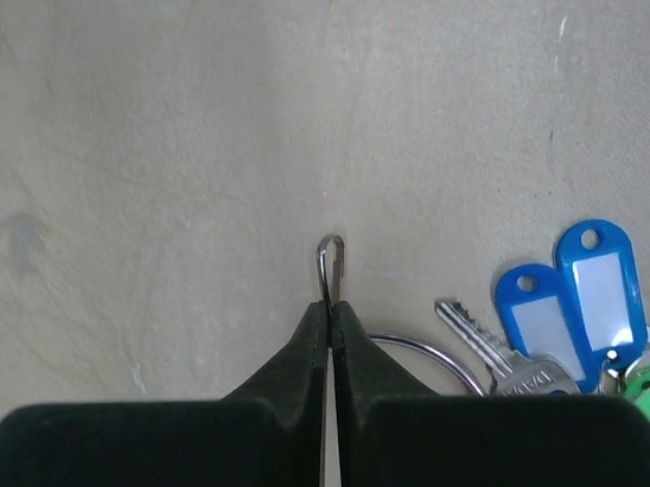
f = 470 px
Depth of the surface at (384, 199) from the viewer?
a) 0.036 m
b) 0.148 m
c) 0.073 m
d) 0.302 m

b) 0.148 m

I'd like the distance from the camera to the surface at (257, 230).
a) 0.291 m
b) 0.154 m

b) 0.154 m

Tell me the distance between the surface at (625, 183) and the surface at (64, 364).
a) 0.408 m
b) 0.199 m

b) 0.199 m

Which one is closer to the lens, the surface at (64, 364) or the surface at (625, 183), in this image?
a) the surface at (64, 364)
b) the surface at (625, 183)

b) the surface at (625, 183)

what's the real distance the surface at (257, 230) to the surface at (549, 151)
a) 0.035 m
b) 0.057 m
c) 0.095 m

c) 0.095 m

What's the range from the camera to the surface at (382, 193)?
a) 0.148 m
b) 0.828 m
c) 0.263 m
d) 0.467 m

a) 0.148 m

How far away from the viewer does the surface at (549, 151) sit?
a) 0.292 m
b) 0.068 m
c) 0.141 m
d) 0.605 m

c) 0.141 m

